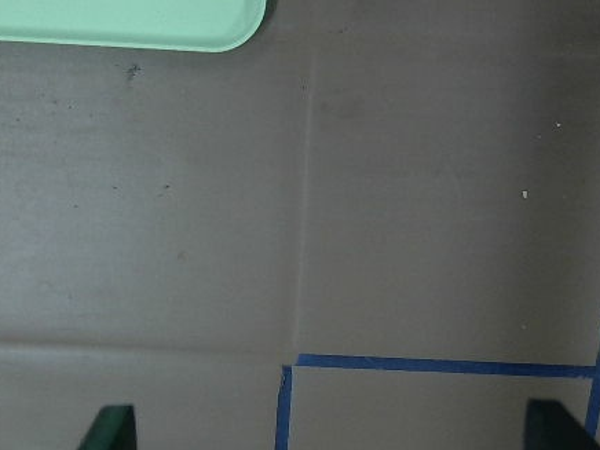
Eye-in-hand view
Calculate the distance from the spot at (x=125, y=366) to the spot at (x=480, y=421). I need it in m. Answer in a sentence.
Taking depth into account, the spot at (x=125, y=366) and the spot at (x=480, y=421) are 0.27 m apart.
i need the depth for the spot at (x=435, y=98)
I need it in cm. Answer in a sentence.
Looking through the camera, the spot at (x=435, y=98) is about 43 cm away.
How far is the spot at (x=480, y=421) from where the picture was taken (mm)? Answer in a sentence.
In camera coordinates, the spot at (x=480, y=421) has a depth of 501 mm.
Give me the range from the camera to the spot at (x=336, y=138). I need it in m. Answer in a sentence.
The range from the camera to the spot at (x=336, y=138) is 0.44 m.
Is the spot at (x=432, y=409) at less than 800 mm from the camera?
yes
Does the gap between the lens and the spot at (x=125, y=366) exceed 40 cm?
yes
